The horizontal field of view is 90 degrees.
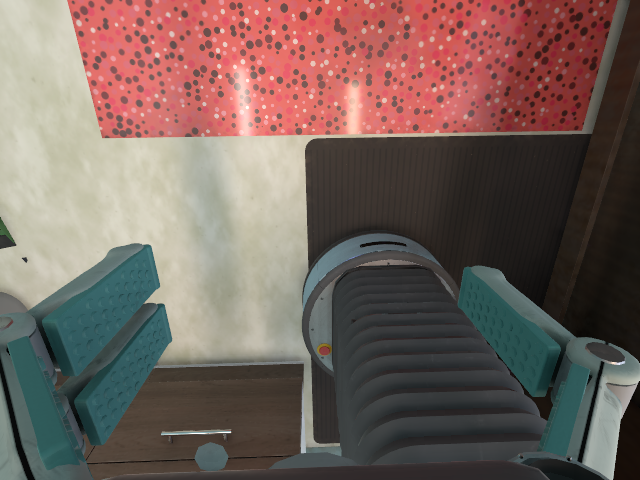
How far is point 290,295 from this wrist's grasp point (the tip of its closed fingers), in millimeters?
1106

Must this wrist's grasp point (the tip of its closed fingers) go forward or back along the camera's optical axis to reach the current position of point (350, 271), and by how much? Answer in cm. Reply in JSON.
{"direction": "forward", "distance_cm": 76.4}

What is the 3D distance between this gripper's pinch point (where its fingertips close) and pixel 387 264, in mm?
801

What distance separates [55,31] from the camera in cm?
88.3

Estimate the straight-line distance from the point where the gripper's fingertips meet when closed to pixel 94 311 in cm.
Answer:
7.3

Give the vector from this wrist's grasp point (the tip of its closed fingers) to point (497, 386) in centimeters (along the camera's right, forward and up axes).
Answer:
(29.0, 39.0, -21.7)

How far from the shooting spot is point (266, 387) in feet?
3.70

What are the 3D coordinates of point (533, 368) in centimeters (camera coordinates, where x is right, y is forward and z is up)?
(6.0, 9.1, -3.6)

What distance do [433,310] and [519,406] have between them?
0.833 feet

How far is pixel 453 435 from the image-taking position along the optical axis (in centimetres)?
44.6

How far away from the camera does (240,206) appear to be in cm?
108.2

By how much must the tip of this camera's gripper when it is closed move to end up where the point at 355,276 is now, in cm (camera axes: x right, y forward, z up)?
(9.9, 74.4, -7.9)

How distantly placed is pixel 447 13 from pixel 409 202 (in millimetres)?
542

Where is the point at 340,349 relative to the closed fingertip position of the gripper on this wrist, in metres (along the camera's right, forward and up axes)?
(0.049, 0.587, -0.224)

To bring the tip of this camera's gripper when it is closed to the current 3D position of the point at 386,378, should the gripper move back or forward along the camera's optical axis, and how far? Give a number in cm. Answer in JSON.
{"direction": "forward", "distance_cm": 40.3}

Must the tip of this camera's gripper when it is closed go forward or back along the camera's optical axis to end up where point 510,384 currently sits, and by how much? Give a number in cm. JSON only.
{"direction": "forward", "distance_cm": 40.3}

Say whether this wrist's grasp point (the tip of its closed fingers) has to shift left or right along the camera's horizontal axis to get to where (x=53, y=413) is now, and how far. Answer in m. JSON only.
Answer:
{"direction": "left", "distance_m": 0.041}

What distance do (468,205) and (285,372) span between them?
3.048 feet

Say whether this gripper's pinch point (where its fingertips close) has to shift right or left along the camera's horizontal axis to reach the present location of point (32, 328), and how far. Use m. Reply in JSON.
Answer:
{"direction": "left", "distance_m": 0.065}

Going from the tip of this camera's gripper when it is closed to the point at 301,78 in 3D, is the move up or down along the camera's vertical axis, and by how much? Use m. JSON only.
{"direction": "up", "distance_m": 0.493}
